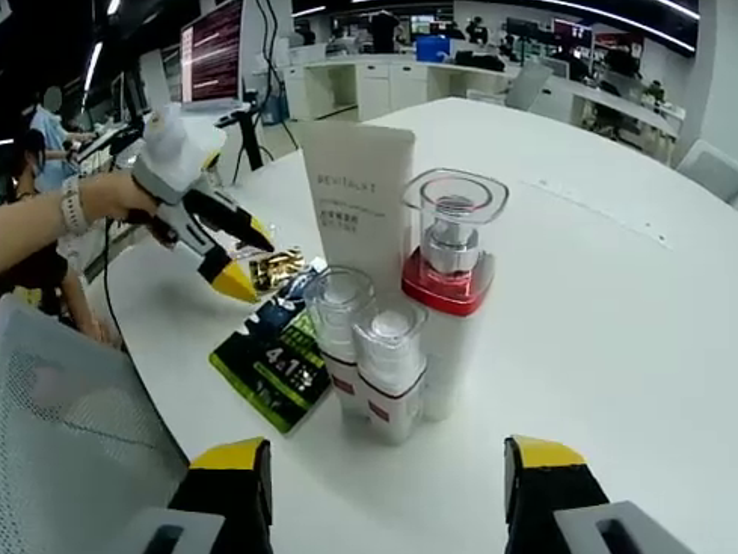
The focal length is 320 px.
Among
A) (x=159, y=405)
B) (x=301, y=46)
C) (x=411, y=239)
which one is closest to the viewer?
(x=411, y=239)

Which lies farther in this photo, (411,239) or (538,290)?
(538,290)

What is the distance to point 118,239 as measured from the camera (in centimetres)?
108.6

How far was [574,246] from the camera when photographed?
13.31 inches

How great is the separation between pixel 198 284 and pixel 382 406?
29.0 cm

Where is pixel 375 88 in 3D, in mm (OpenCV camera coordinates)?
(28, -1668, 2465)

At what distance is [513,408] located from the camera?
206 mm

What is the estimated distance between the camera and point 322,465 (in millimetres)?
191

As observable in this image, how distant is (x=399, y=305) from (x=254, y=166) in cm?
75.6

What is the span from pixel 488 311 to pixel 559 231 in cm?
18.7

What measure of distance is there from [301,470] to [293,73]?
373.6cm

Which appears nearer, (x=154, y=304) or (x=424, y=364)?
(x=424, y=364)

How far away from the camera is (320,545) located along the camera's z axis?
0.484ft

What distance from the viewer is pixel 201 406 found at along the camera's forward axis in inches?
9.03

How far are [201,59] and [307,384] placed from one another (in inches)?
28.66

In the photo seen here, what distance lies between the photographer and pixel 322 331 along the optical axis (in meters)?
0.155

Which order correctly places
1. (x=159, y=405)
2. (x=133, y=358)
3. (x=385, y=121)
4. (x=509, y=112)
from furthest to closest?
(x=509, y=112)
(x=385, y=121)
(x=133, y=358)
(x=159, y=405)

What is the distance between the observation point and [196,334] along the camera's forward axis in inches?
11.41

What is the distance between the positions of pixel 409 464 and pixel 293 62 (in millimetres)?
3791

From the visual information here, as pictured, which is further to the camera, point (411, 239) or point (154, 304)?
point (154, 304)

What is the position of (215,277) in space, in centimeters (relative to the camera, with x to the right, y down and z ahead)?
(-14.5, -0.2, 27.7)

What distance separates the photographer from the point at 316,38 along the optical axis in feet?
11.902

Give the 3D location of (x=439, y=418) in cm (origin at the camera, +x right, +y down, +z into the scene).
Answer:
(5.0, 10.0, 20.7)
